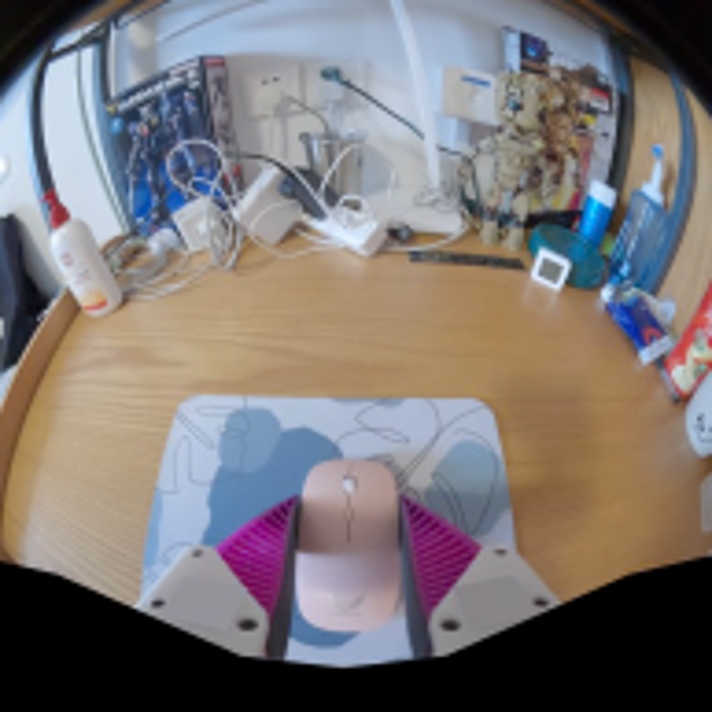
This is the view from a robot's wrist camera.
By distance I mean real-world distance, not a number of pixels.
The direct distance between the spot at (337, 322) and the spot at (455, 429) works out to 149 mm.
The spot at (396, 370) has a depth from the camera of 272 mm.
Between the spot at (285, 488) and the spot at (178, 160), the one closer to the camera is the spot at (285, 488).
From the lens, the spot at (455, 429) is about 233 mm away.
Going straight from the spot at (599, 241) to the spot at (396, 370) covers 441 mm.
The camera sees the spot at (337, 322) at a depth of 310 mm.
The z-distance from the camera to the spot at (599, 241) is 390 mm.
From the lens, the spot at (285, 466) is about 218 mm away.
